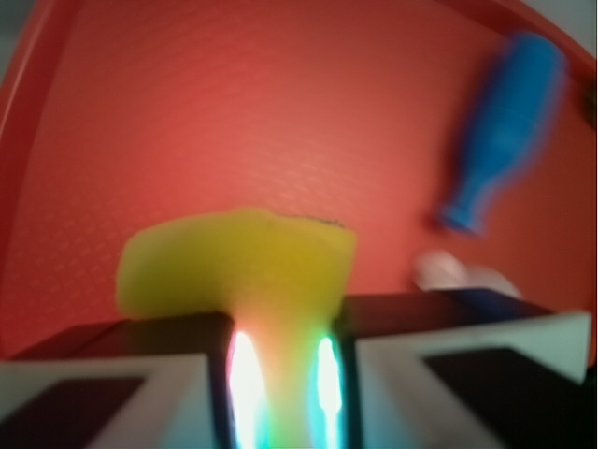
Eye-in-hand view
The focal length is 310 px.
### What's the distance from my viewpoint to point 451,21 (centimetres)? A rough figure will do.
Around 17 cm.

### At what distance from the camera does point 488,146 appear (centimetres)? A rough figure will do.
Around 16 cm.

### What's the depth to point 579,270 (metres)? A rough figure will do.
Around 0.18 m.

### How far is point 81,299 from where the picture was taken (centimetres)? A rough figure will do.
Around 16 cm.

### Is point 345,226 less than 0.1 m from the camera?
Nope.

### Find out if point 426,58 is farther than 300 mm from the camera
Nope.

